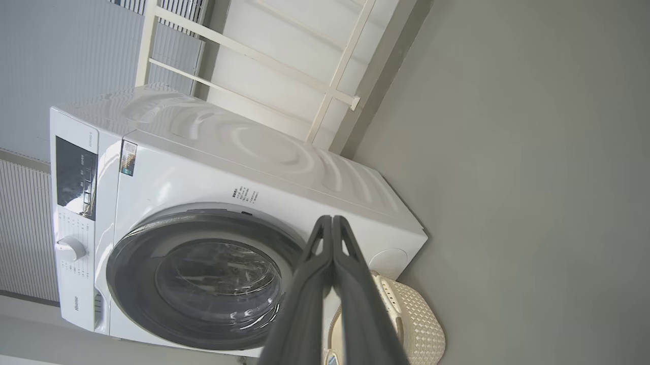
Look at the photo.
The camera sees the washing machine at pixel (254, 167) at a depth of 0.501 m.
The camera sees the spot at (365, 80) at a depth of 1.185 m.
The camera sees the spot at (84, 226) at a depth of 0.470 m.
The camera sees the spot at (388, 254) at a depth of 0.579 m.
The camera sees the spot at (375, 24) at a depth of 1.129 m.
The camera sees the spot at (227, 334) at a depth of 0.627 m.
